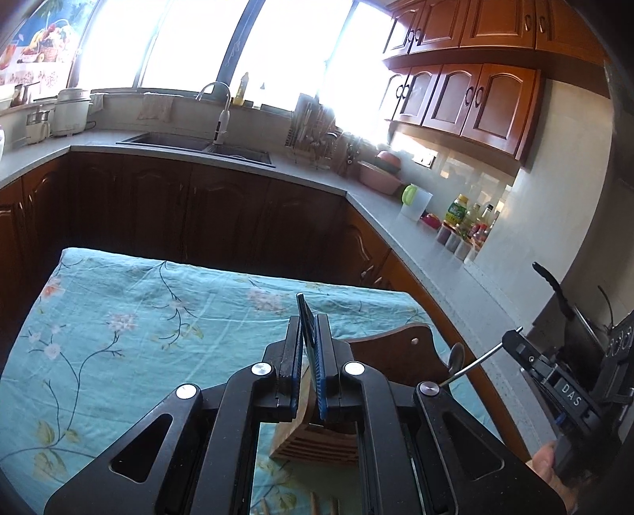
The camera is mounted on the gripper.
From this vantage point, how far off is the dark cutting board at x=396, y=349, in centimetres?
17.6 cm

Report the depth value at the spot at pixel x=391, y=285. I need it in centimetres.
73.5 cm

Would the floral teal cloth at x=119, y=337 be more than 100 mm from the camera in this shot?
Yep

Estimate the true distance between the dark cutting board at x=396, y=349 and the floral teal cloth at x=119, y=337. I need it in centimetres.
32.5 cm

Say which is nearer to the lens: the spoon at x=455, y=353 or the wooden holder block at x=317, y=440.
The wooden holder block

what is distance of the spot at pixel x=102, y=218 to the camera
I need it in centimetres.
89.1 cm

